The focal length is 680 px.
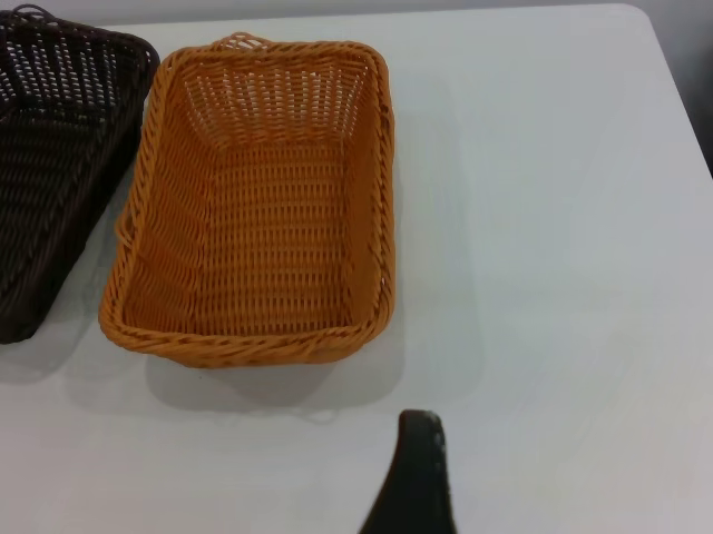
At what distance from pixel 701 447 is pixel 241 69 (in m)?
0.467

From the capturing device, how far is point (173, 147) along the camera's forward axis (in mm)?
573

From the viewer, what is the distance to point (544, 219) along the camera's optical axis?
581mm

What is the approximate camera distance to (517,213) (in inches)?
23.09

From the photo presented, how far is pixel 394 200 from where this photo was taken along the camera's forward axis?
0.600 m

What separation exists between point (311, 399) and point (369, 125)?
0.234 metres

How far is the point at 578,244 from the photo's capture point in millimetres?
565

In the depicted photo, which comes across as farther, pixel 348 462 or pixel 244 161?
pixel 244 161

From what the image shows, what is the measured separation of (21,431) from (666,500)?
45.2cm

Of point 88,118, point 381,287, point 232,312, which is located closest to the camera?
point 381,287

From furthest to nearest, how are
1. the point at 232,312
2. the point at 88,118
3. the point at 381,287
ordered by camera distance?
the point at 88,118 > the point at 232,312 > the point at 381,287

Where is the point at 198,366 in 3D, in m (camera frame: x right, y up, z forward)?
(-0.110, -0.068, 0.491)

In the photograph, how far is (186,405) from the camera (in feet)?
1.652

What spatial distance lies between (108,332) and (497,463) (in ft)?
0.900

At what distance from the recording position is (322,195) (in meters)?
0.603

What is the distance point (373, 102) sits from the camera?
0.562 m

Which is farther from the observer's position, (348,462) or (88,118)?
(88,118)

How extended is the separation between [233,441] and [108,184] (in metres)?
0.255

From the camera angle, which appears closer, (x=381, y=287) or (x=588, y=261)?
(x=381, y=287)

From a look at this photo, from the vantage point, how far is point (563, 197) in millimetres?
593

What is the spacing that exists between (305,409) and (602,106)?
15.99 inches

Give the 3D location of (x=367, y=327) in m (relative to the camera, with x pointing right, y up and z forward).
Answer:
(0.010, -0.034, 0.424)

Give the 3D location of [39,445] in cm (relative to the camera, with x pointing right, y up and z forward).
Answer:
(-22.4, -12.5, 49.3)
